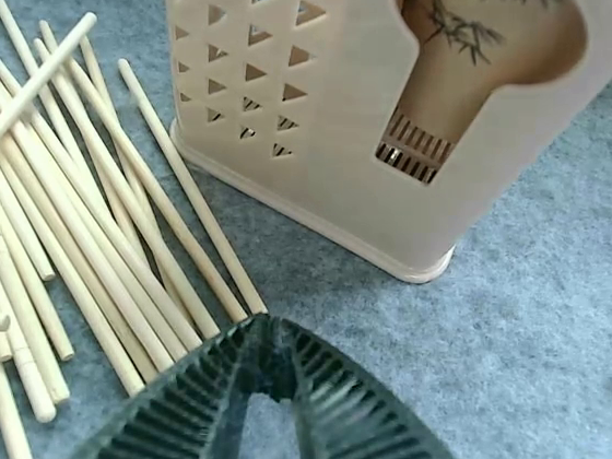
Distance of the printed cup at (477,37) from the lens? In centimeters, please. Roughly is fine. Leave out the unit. 13
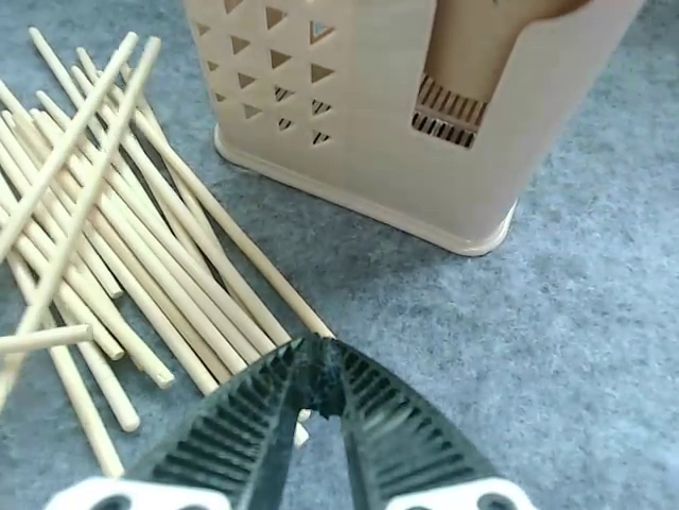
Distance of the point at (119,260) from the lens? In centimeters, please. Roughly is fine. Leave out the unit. 19
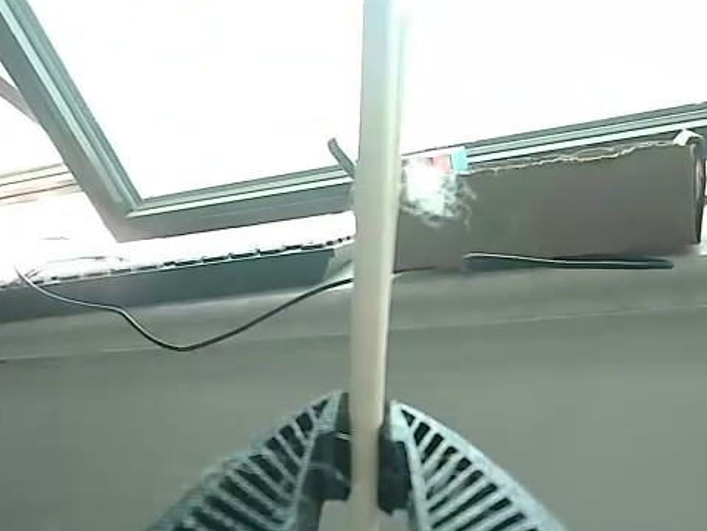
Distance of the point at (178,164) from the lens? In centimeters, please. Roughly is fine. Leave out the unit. 91
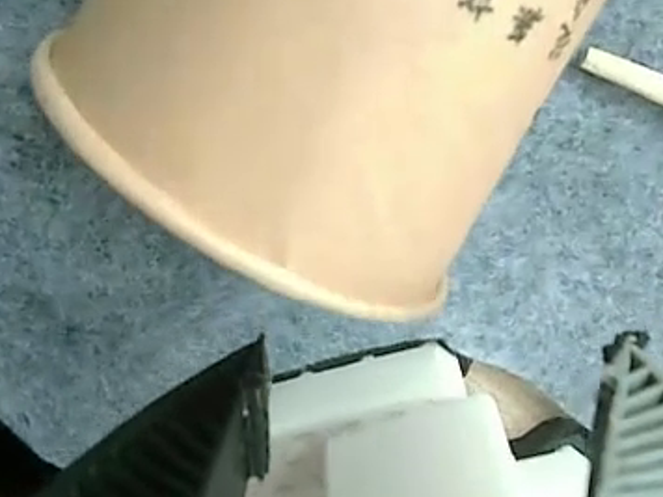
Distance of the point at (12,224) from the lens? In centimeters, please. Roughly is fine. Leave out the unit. 18
